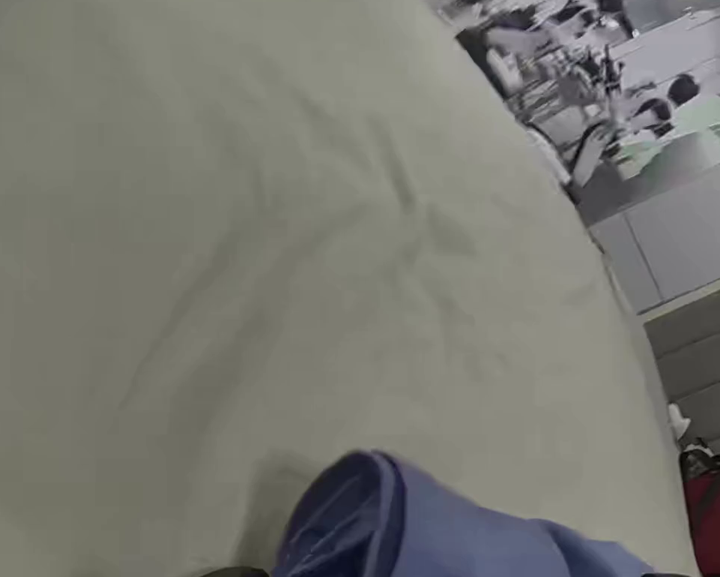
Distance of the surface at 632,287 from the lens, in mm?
Approximately 3051 mm.

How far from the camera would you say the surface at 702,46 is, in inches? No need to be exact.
Maybe 151 in.

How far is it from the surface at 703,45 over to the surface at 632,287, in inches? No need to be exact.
Close to 157 in.

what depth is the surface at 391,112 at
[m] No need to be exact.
I'd estimate 0.29 m.

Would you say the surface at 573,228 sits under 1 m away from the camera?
yes

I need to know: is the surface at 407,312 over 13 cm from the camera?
yes

